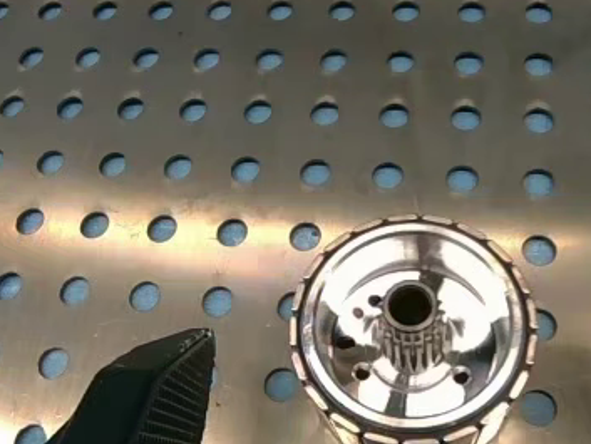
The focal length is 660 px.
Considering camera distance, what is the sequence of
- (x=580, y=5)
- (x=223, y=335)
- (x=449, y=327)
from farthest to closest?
(x=580, y=5)
(x=223, y=335)
(x=449, y=327)

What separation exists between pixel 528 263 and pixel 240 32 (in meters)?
0.093

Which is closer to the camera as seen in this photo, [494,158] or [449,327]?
[449,327]

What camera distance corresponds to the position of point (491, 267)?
107 millimetres

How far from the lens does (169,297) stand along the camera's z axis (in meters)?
0.139

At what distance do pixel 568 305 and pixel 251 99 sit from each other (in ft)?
0.283

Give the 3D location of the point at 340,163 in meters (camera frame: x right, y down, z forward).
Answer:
(0.010, -0.013, 0.150)

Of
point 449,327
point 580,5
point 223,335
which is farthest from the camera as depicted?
point 580,5

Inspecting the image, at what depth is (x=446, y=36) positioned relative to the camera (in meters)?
0.164

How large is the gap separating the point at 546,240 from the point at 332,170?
49mm

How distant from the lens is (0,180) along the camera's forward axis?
0.530 ft

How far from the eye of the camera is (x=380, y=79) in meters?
0.160

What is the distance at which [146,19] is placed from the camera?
7.13 inches

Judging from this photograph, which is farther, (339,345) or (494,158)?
(494,158)

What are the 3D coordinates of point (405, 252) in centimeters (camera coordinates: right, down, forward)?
(1.9, 0.5, 11.1)

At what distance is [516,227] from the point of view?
0.447 feet

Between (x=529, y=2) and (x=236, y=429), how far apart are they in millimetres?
124

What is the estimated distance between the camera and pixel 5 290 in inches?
5.81

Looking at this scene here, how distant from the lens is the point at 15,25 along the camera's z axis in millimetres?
187

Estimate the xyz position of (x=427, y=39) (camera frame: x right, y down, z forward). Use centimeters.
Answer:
(3.2, -4.4, 16.4)

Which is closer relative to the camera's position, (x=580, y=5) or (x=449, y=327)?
(x=449, y=327)
